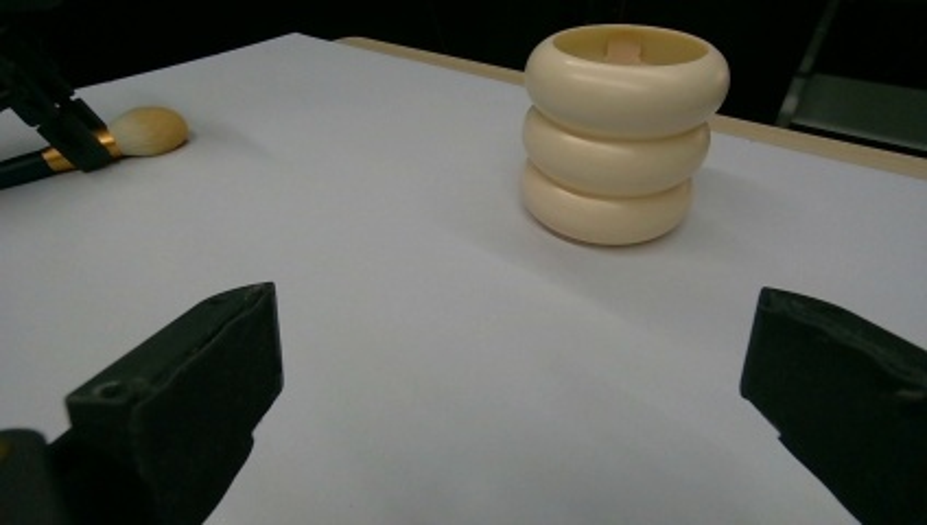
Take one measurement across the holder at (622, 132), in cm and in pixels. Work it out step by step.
Real size ≈ 9.6 cm
Opposite edges: (523, 131), (709, 139)
Size in the image = sqrt((709 - 523)^2 + (139 - 131)^2) = 186 px
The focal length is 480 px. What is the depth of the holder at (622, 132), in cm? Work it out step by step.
Distance from the camera = focal length * real size / size in the image = 480 * 9.6 / 186 = 24.8 cm
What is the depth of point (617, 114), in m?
0.222
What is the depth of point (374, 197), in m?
0.321
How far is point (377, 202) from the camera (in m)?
0.316
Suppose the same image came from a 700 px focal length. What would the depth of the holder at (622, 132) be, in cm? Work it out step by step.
Distance from the camera = focal length * real size / size in the image = 700 * 9.6 / 186 = 36.1 cm
